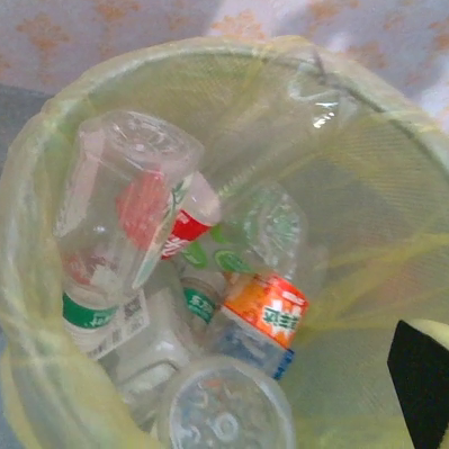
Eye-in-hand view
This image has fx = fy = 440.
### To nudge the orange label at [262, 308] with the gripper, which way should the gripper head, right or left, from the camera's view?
right

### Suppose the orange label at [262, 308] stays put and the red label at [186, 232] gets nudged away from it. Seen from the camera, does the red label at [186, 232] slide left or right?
left

